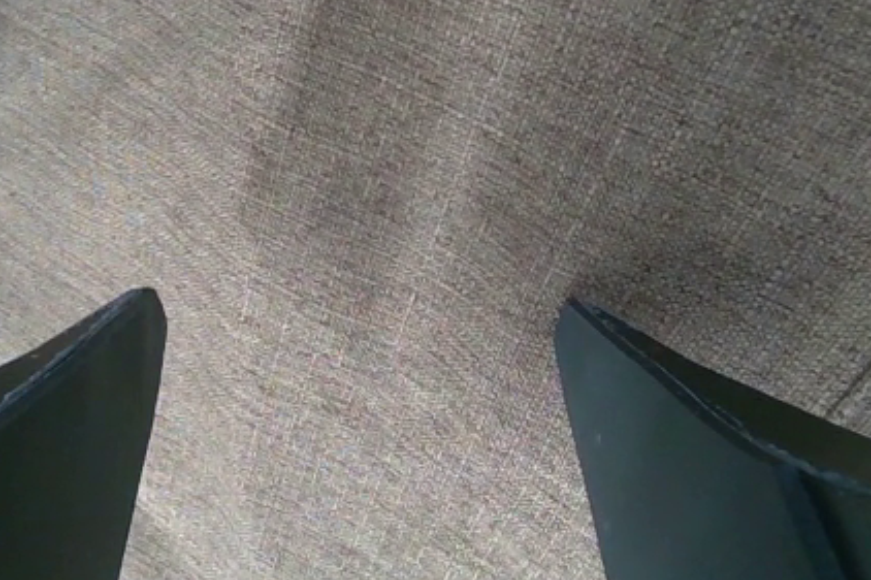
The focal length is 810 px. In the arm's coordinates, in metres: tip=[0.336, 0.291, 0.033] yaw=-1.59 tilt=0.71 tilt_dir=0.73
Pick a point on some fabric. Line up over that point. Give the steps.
Fabric: at (415, 27)
Going straight down, the gripper lands at: (409, 268)
Error right in the picture ~ 0.002 m
Error up in the picture ~ 0.050 m
Picture right, in the arm's axes = (cos(yaw), sin(yaw)) = (cos(-1.59), sin(-1.59)) = (-0.019, -1.000)
Picture up, in the arm's axes = (-sin(yaw), cos(yaw)) = (1.000, -0.019)
Move = error right * picture right + error up * picture up = 0.002 * (-0.019, -1.000) + 0.050 * (1.000, -0.019) = (0.050, -0.003) m
New position = tip + move = (0.336, 0.291) + (0.050, -0.003) = (0.386, 0.288) m
Distance to move = sqrt(0.050**2 + (-0.003)**2) = 0.050 m
Lined up before moving (within 0.02 m)? 0.050 >= 0.02, so no
